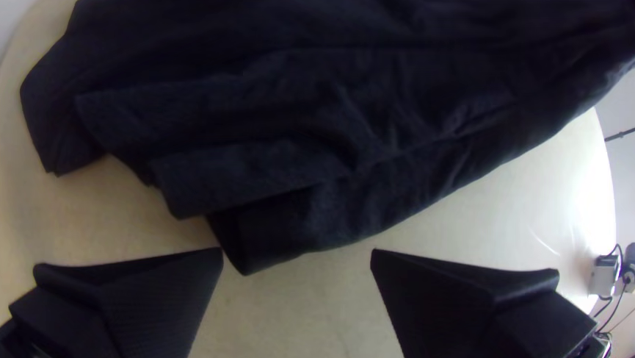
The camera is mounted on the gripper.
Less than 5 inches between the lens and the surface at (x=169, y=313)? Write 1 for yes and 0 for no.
1
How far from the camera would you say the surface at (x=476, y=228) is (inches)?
about 6.7 inches
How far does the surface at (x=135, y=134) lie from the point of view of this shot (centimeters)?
about 11.8 centimeters
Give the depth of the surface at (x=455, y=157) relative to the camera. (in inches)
about 6.1 inches
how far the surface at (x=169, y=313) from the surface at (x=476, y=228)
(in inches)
about 8.0 inches
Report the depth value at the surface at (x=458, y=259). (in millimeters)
about 162 millimeters
